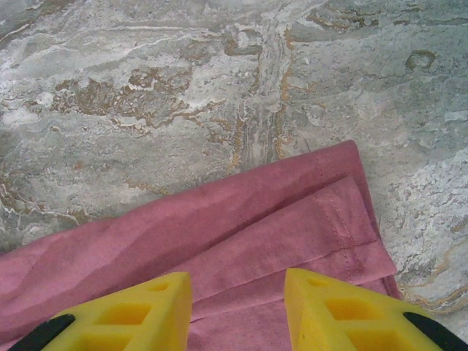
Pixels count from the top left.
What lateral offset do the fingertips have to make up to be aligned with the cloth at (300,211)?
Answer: 0.035 meters right
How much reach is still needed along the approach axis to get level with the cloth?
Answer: 0.064 meters
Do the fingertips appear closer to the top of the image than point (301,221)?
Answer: no
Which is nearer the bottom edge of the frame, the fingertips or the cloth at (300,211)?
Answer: the fingertips
